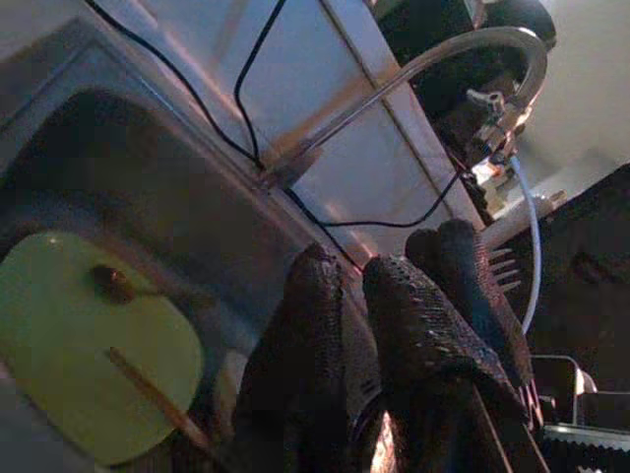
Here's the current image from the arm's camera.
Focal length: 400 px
The additional distance from the camera to the spot at pixel 362,254, beyond the spot at pixel 383,130, is 11.9 centimeters.
The estimated depth of the spot at pixel 157,287 from the camera is 48.6 centimeters.
The distance from the camera to the spot at pixel 609,306 exceeds that to the spot at pixel 68,75 by 17.2 centimeters.
The spot at pixel 152,43 lies at roughly 43.9 centimeters from the camera.
